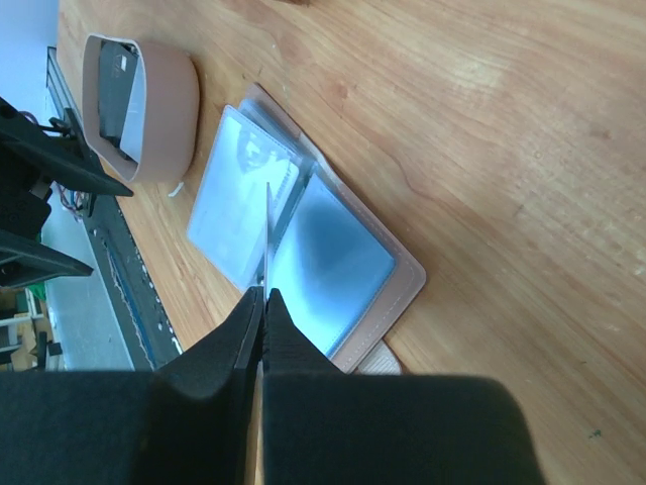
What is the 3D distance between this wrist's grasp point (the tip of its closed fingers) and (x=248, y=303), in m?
0.026

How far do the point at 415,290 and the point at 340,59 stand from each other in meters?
0.110

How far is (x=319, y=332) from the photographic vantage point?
20.8 cm

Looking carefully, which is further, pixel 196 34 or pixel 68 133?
pixel 68 133

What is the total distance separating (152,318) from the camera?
1.375 feet

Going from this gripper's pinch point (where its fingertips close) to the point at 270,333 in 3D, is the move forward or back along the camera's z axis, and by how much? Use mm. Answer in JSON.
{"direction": "back", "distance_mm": 50}

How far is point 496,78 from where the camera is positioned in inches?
5.84

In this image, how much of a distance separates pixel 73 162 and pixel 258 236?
4.54 inches

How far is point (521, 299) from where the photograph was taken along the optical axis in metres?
0.148

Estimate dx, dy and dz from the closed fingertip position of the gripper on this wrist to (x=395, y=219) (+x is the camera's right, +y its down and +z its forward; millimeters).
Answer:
(50, -28, 36)

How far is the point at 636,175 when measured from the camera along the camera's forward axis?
12.3 centimetres

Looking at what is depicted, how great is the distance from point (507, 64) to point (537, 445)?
4.87 inches

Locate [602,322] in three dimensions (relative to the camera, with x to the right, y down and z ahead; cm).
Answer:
(7.9, 2.3, 13.2)

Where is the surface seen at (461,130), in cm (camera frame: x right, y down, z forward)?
(4.9, -4.0, 15.9)

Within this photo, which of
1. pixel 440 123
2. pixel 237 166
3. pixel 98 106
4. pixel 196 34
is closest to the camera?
pixel 440 123

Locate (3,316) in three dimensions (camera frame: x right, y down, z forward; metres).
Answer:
(-2.908, 0.679, 3.671)

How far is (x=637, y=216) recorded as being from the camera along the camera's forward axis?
123mm

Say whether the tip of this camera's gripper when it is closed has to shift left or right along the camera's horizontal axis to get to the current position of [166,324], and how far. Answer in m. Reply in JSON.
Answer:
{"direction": "left", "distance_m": 0.126}

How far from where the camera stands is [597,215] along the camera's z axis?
0.130 metres

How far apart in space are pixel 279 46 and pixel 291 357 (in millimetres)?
197

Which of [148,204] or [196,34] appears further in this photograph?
[148,204]

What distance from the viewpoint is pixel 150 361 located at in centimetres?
42.2

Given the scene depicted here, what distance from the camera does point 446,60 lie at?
0.161 m

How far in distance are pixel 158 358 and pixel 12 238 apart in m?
0.231

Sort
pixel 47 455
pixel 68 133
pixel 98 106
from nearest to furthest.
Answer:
pixel 47 455 < pixel 98 106 < pixel 68 133

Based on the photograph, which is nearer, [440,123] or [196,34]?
[440,123]

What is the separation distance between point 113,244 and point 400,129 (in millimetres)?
436
